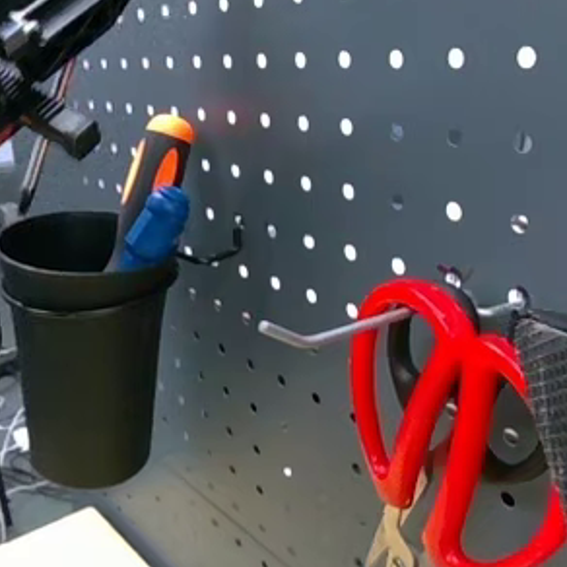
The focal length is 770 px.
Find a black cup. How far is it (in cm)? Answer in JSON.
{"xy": [84, 321], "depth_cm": 32.2}
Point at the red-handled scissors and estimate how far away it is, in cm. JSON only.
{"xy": [468, 362], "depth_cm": 22.3}
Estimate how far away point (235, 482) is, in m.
0.421
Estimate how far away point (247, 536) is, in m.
0.426
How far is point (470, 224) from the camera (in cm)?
23.2
